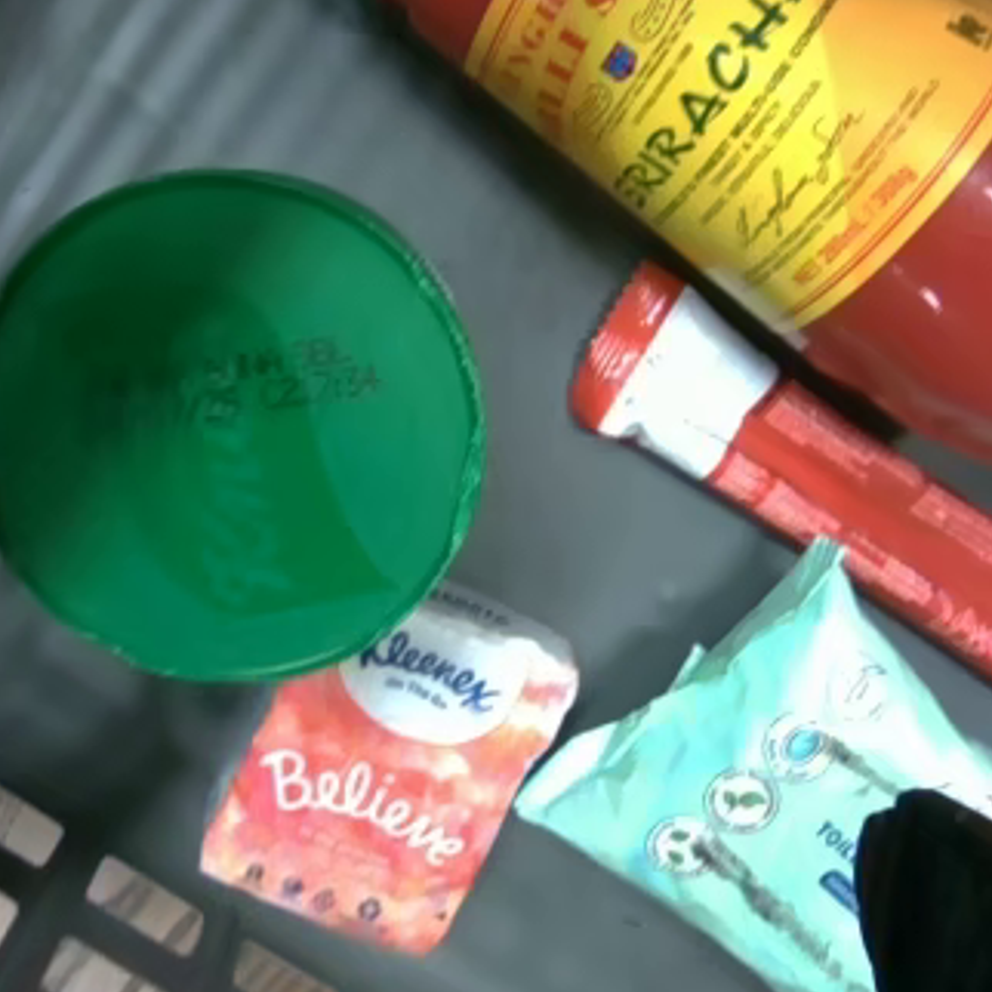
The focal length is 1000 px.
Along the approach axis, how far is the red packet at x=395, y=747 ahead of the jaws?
3.4 inches from the fingertips.

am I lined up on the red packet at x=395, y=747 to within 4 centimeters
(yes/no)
no

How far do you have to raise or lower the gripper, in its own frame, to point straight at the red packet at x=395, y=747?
Move 2.4 inches down.

